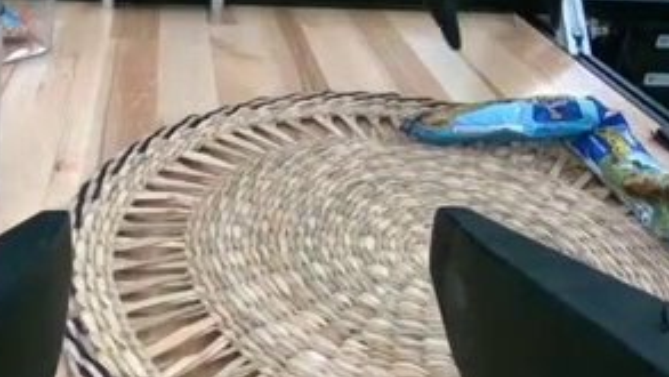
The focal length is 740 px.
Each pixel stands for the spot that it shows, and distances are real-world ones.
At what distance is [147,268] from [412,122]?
0.221m

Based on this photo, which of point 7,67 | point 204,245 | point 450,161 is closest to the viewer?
point 204,245

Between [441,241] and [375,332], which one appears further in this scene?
[375,332]

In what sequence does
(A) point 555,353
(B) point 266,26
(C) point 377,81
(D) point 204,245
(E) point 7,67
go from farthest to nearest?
(B) point 266,26 > (C) point 377,81 > (E) point 7,67 > (D) point 204,245 > (A) point 555,353

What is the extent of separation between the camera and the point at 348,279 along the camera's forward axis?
1.193 feet

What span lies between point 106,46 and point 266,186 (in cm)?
25.4

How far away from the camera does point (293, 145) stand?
0.471 meters

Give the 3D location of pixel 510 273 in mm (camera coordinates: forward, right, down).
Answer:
(91, 19, 9)

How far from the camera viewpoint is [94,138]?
18.09 inches

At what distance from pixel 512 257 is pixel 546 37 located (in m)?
0.674

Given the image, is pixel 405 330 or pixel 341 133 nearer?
pixel 405 330

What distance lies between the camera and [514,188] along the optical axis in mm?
458

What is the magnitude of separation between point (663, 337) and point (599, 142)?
1.424 feet

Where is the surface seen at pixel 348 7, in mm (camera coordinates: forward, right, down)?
(739, 12, -180)

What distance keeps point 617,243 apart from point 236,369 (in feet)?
0.729

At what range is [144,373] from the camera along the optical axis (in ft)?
0.956

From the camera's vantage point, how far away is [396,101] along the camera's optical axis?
1.682 ft

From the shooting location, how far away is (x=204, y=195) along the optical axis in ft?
1.339

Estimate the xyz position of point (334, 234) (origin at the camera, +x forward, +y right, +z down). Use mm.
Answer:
(395, -2, 23)

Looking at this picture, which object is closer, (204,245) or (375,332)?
(375,332)

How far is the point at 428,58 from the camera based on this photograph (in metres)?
0.646

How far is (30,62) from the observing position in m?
0.548

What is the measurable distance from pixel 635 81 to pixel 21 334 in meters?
0.853
